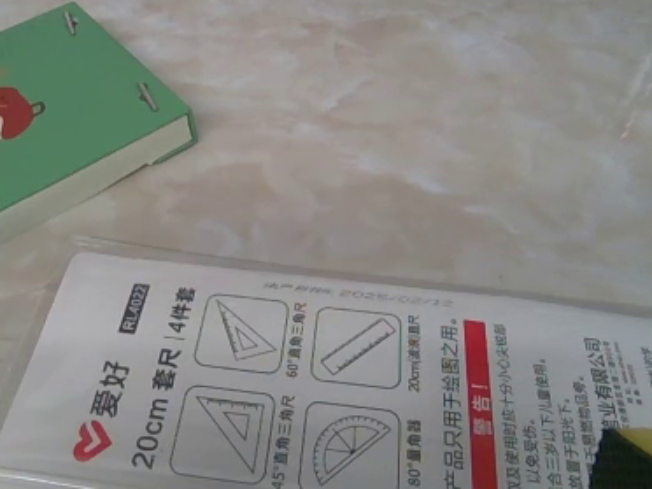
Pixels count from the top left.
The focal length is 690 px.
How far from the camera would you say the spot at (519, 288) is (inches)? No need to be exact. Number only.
9

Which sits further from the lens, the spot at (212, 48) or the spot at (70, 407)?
spot at (212, 48)

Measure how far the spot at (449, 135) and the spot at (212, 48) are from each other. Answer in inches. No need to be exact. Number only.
4

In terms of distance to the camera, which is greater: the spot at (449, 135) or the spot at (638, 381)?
spot at (449, 135)

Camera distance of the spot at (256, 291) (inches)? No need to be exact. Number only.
8

